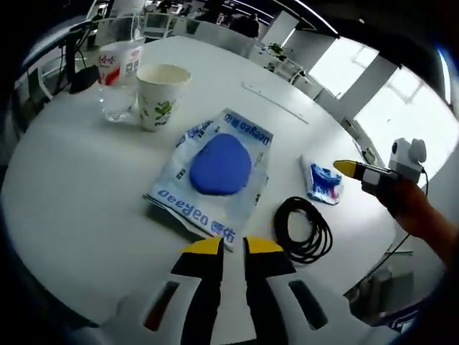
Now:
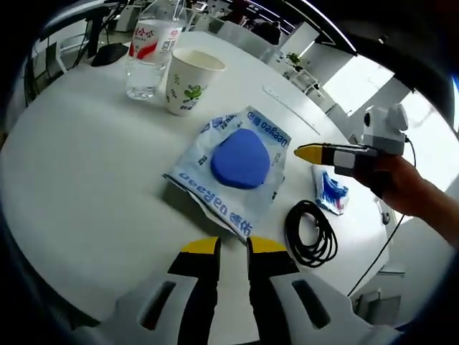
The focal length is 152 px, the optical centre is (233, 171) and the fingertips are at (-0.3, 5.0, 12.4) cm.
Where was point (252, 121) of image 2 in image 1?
[231, 124]
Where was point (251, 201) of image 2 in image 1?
[233, 207]
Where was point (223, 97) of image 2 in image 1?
[199, 103]
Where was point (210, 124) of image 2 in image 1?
[185, 136]
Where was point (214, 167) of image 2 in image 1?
[193, 178]
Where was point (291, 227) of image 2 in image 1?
[280, 226]
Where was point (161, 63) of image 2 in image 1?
[128, 85]
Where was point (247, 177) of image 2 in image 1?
[228, 183]
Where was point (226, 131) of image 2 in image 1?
[204, 139]
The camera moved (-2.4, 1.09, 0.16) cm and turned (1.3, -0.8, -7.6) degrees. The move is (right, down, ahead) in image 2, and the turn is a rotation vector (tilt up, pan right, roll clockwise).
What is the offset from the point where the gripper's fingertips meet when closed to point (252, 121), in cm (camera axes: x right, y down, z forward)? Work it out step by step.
Same point in image 1: (231, 124)
Lens distortion: too large to triangulate
Depth ≈ 25.5 cm
Right of the camera ≈ 3.3 cm
Down from the camera ≈ -8.6 cm
Offset = (right, down, depth) - fingertips = (3.3, -8.6, 25.5) - (-0.3, 5.0, 12.4) = (3.6, -13.6, 13.1) cm
Would closing now pinch that exact spot? no
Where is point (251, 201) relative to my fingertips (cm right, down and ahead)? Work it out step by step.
Same point in image 1: (233, 207)
Lens distortion: small
With the camera's turn undone = (233, 207) rotated by (-1.3, 0.8, 7.6) degrees = (230, 210)
Parallax in x = 230 - 251 = -21 px
Pixels from centre = 230 - 233 = -3 px
Depth = (focal length · move right - pixels from centre · move ahead) / parallax = (152 · (-2.4) - (-3) · 0.16) / (-21) = (-364.8 - (-0.48)) / (-21) = -364.32 / (-21) = 17.3 cm
Right of the camera ≈ 2.0 cm
Down from the camera ≈ 3.6 cm
Offset = (right, down, depth) - fingertips = (2.0, 3.6, 17.3) - (-0.3, 5.0, 12.4) = (2.3, -1.4, 4.9) cm
Would closing now pinch that exact spot? no
